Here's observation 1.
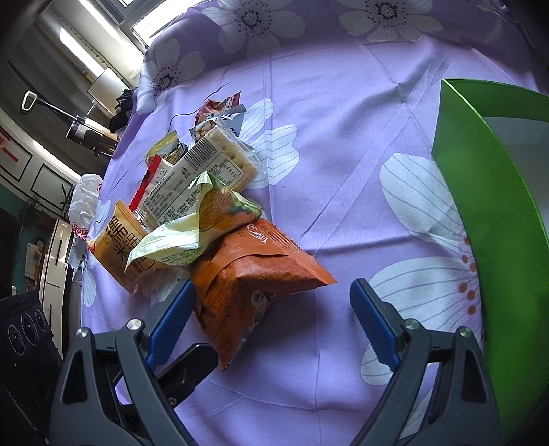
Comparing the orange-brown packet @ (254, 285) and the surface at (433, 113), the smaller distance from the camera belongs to the orange-brown packet @ (254, 285).
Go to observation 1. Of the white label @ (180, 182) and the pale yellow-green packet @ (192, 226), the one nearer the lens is the pale yellow-green packet.
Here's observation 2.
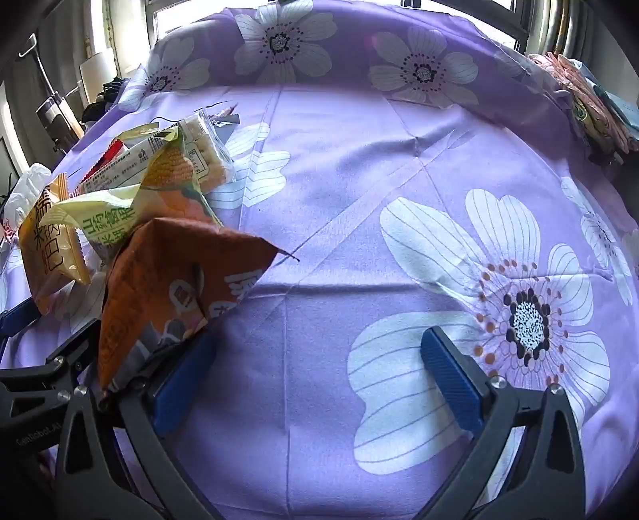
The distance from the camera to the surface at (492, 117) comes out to 32 centimetres.
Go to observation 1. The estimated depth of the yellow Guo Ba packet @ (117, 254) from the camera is 16 centimetres.
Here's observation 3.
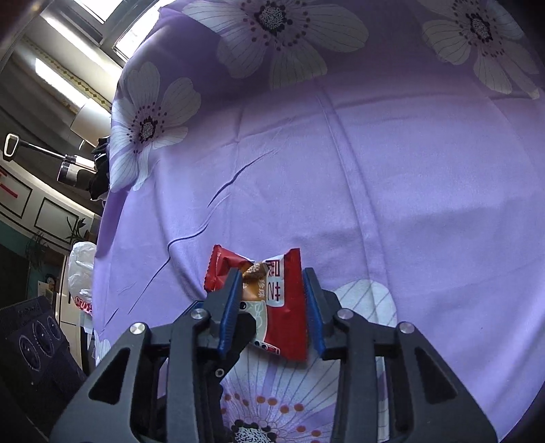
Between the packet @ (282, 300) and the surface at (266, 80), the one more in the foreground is the packet @ (282, 300).
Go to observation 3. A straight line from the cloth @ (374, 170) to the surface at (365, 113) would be 6 centimetres long.
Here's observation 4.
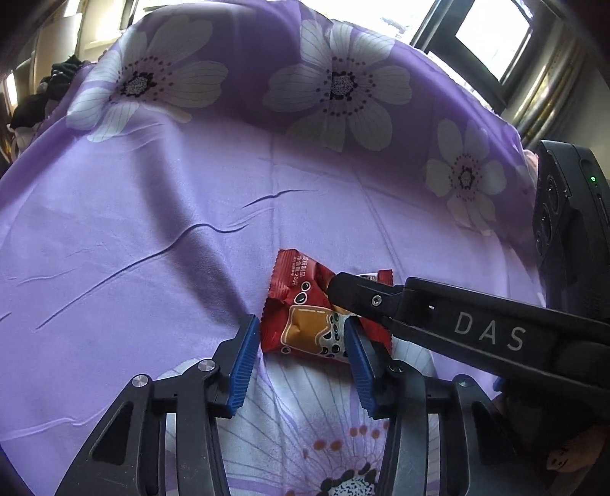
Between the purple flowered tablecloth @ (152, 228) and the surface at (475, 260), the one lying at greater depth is the surface at (475, 260).
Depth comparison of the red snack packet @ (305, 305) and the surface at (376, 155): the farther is the surface at (376, 155).
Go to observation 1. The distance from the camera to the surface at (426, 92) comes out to 15 centimetres.
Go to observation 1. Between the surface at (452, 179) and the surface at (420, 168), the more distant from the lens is the surface at (420, 168).
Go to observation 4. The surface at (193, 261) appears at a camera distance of 12 centimetres.
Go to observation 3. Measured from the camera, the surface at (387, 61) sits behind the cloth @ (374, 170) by 3 centimetres.
